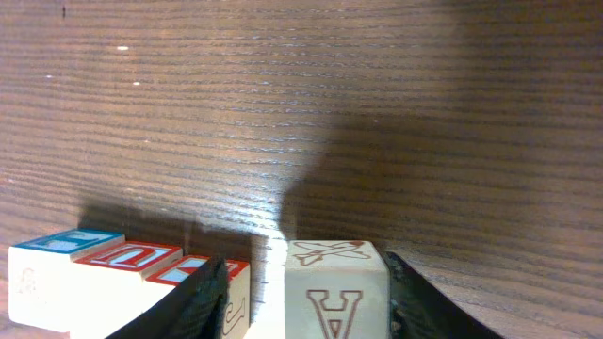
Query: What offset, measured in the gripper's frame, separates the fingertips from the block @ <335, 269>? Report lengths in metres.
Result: Right 0.011 metres / up 0.010 metres / back 0.007 metres.
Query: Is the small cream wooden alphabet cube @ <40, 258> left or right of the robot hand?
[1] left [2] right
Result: [1]
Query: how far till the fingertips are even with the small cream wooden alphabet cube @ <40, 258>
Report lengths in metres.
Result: 0.018 metres.
